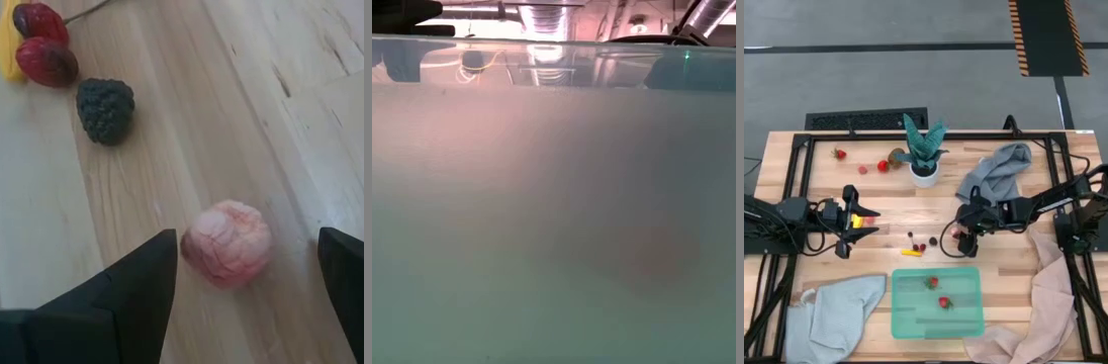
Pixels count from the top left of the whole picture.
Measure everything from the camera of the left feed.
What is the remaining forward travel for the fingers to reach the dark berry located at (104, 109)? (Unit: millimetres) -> ~36 millimetres
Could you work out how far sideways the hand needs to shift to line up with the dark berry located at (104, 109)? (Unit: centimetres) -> left by 5.5 centimetres
